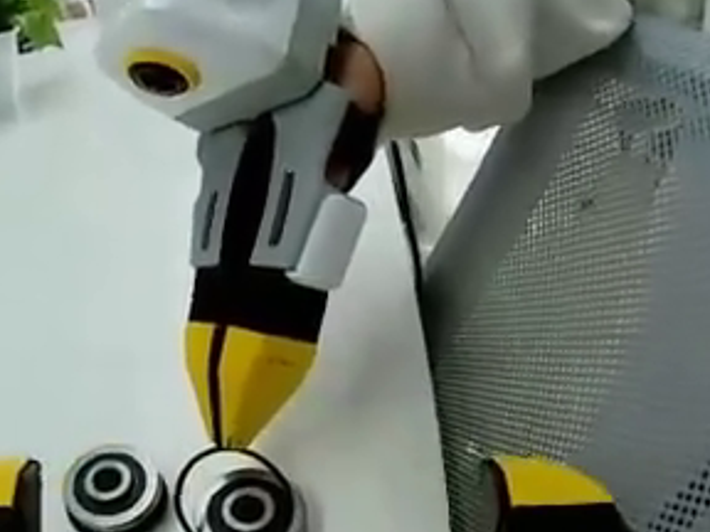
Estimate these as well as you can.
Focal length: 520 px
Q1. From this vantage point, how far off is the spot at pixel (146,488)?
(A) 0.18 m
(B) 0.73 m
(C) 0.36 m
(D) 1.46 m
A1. (A)

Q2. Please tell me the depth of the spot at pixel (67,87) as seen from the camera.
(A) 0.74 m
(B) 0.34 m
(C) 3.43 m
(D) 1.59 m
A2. (A)

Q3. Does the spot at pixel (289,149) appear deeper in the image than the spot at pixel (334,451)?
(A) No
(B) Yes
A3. (A)

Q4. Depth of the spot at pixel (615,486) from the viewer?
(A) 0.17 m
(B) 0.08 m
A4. (A)

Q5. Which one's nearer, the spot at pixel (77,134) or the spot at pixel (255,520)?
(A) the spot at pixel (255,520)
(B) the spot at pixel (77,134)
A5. (A)

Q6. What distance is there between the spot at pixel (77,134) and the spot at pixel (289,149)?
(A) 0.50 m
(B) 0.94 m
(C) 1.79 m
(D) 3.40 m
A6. (A)

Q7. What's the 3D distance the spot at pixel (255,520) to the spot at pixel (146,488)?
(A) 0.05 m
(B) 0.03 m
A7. (A)

